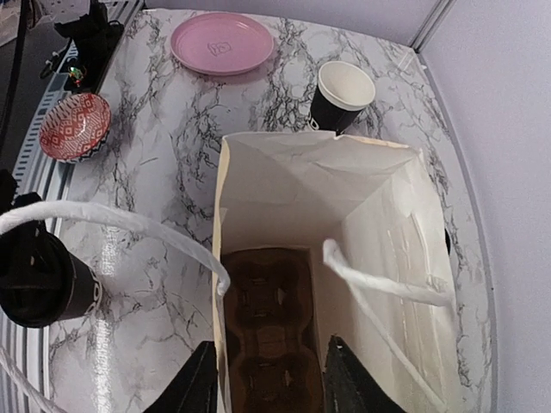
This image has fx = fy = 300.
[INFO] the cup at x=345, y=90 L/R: Right.
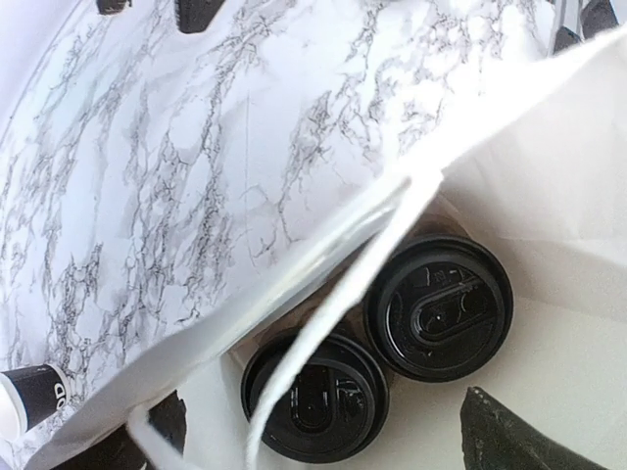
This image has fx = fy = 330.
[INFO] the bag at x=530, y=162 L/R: Right.
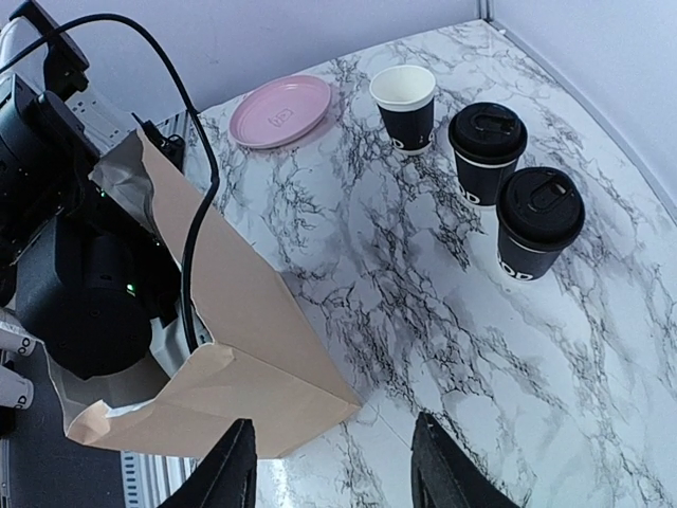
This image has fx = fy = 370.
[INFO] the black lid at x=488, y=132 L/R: Right.
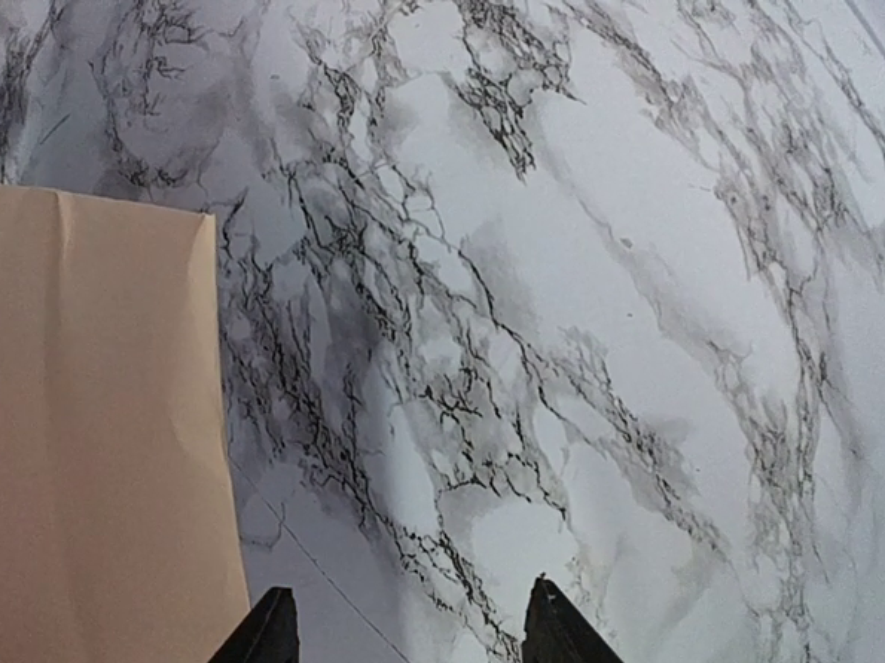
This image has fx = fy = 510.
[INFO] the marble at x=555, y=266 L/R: Right.
